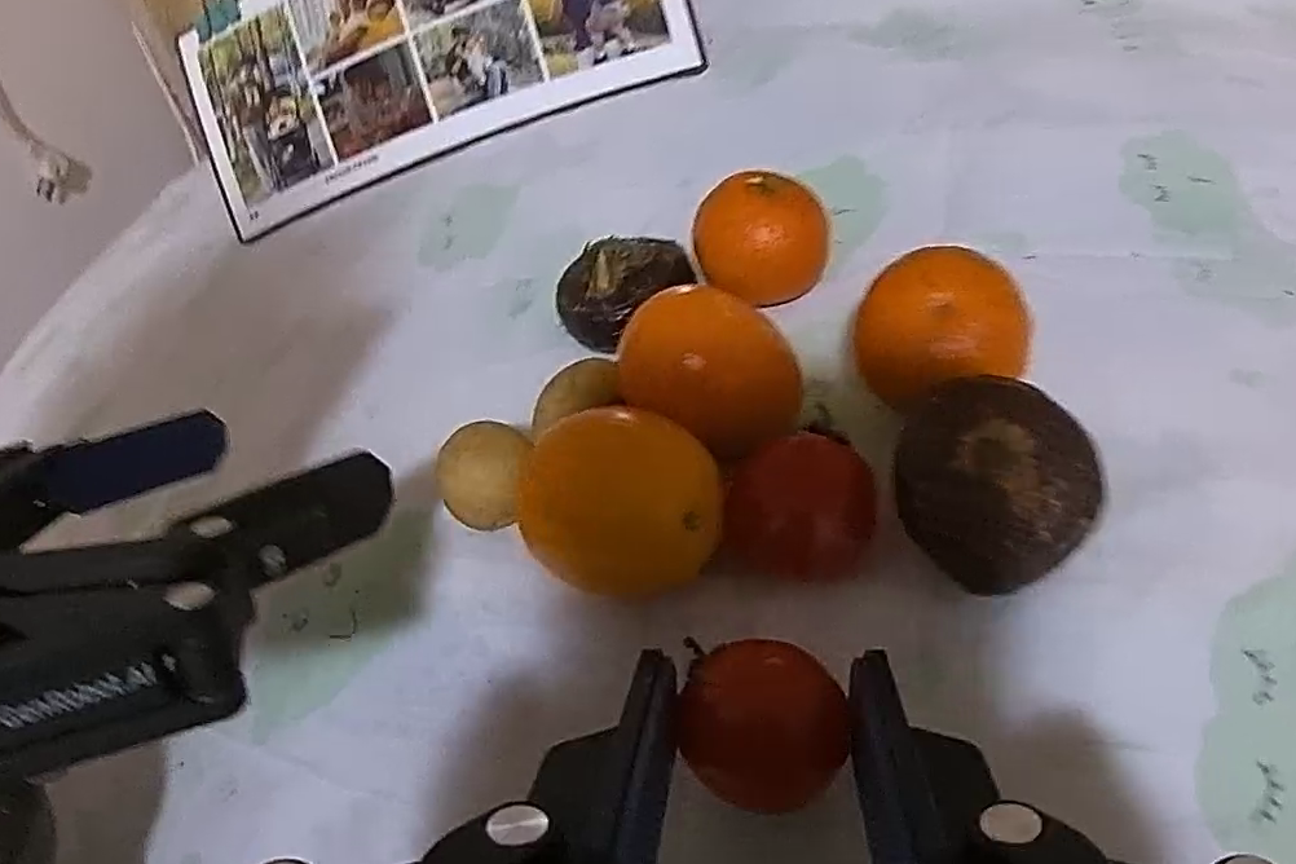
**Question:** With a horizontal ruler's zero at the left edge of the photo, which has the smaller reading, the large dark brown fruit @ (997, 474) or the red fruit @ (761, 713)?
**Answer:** the red fruit

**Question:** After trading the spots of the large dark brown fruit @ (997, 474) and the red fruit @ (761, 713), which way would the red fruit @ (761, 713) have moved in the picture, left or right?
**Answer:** right

